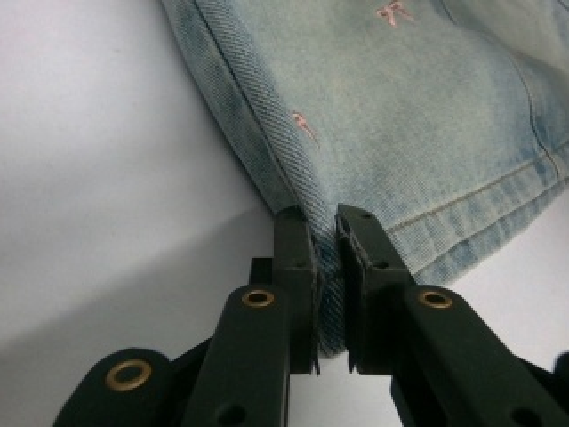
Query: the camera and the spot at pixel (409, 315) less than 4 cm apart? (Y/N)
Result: N
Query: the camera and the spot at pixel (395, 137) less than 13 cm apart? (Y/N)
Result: N
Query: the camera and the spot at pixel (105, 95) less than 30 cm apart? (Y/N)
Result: Y
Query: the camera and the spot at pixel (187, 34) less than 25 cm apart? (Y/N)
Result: Y
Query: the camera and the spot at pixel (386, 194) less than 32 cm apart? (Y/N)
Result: Y
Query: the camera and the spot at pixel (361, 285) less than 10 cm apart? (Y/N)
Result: Y
